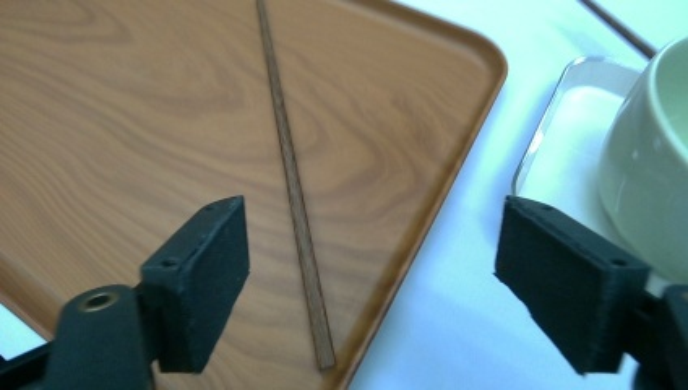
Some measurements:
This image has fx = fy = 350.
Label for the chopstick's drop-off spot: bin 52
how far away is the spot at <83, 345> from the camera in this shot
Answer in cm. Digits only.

5.2

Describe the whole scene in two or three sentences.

A brown wood-grain tray with a thin dark stick lying on it fills much of a pale, bluish-white surface. To the right, a pale green rounded vessel sits on a small light-coloured tray, with part of another dark stick near the top corner. Two black gripper fingers reach in from the lower left and lower right.

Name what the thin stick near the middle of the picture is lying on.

The brown wood-grain tray

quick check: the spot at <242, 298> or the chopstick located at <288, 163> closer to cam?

spot at <242, 298>

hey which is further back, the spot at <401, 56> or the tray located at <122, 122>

spot at <401, 56>

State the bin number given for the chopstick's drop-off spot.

The chopstick should go to bin 52.

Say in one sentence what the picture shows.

A black two-fingered gripper is held above a wood-grain tray with a thin stick on it, beside a pale green vessel on a smaller light tray.

